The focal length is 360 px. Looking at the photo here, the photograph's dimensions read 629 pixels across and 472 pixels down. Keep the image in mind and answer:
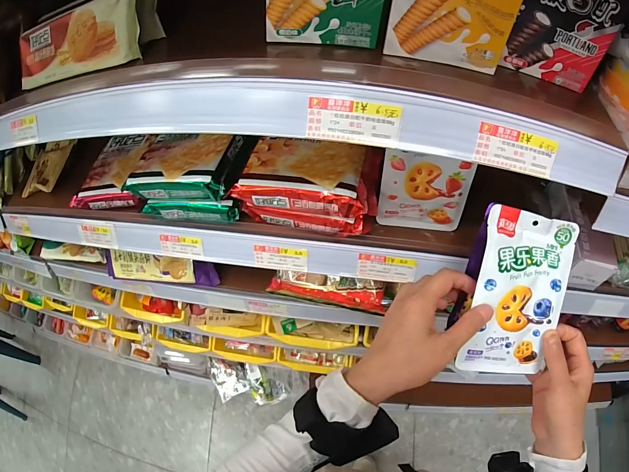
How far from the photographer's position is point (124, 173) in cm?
42.6

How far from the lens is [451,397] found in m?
1.19

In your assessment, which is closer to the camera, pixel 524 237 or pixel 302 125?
pixel 302 125

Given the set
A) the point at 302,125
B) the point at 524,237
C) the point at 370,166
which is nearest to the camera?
the point at 302,125

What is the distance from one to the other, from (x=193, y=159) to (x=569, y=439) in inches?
18.63

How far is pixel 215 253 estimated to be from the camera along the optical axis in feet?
1.40

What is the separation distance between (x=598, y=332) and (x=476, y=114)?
2.221ft

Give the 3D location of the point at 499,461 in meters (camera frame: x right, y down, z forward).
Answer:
(0.169, 0.224, 0.263)

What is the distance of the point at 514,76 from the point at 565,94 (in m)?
0.06

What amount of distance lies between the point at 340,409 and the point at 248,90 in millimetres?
243

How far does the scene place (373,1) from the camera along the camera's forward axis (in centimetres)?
22.8

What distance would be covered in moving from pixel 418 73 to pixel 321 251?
0.22 metres

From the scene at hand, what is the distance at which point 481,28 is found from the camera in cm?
21.8

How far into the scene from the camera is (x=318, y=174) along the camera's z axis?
346 mm

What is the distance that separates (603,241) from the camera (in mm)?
371

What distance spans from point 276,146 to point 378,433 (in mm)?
304

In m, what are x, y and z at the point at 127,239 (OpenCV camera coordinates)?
(-0.261, -0.001, 0.440)

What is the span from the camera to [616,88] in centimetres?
22.6

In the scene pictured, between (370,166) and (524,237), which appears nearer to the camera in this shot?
(524,237)

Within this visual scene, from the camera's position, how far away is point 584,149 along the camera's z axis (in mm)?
208

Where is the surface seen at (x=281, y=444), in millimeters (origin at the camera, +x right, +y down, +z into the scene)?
(-37, 166, 255)

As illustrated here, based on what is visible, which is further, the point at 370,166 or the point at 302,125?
the point at 370,166

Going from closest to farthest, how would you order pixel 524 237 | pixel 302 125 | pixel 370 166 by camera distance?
pixel 302 125
pixel 524 237
pixel 370 166
